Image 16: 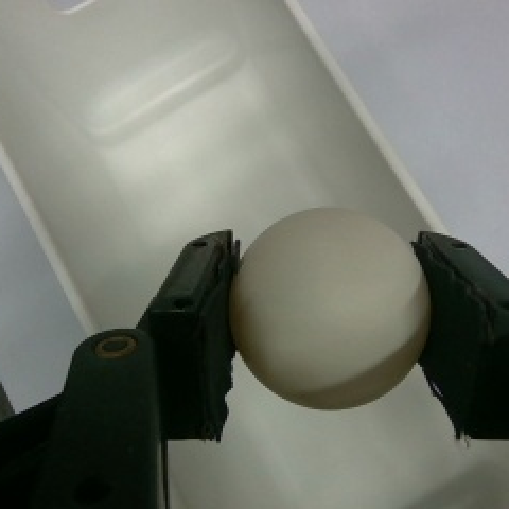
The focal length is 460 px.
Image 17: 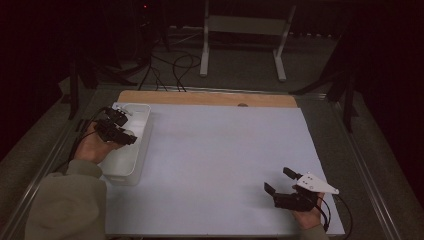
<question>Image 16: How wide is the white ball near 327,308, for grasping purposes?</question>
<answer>About 0.040 meters.</answer>
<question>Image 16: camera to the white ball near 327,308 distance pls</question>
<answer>About 0.086 meters.</answer>
